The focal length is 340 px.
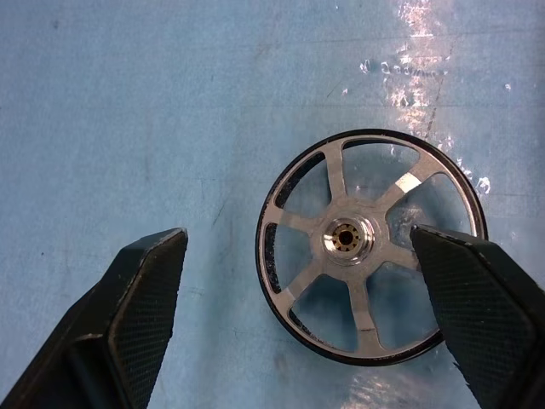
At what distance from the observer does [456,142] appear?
144mm

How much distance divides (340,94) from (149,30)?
132 millimetres

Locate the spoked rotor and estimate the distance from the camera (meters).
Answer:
(371, 247), 0.119 meters

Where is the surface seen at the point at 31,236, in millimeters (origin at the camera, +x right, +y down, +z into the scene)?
(-155, 17, 211)

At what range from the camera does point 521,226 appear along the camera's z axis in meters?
0.132

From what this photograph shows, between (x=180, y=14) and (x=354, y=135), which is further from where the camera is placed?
(x=180, y=14)

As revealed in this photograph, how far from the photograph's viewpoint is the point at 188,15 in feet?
0.653

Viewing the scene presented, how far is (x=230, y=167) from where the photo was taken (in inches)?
6.87

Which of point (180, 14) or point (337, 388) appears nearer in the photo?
point (337, 388)

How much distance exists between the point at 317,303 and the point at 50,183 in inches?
7.26

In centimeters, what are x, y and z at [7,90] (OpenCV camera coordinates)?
(-19.4, -8.7, 23.9)

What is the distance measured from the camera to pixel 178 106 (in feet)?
0.626

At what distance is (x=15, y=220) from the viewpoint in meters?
0.217

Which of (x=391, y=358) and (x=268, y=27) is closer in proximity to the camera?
(x=391, y=358)

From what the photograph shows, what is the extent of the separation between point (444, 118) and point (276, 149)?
0.078 m

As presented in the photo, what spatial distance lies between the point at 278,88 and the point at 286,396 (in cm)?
14.9

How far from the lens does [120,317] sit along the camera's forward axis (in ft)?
0.205

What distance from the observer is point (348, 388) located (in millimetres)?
142
